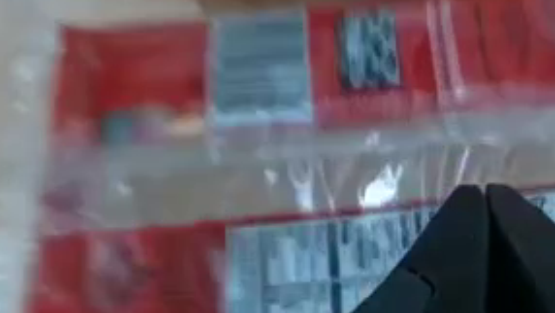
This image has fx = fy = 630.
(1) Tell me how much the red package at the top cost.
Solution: I can't tell what it cost from the photo.
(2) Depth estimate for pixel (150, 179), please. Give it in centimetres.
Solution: The camera sees pixel (150, 179) at a depth of 17.7 cm.
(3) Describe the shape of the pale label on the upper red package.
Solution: It is roughly rectangular.
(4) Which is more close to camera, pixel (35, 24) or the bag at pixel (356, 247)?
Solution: Out of pixel (35, 24) and the bag at pixel (356, 247), closest to the camera is the bag at pixel (356, 247).
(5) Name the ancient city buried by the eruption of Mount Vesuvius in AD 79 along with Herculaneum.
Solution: Pompeii
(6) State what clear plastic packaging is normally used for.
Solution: Holding and protecting products
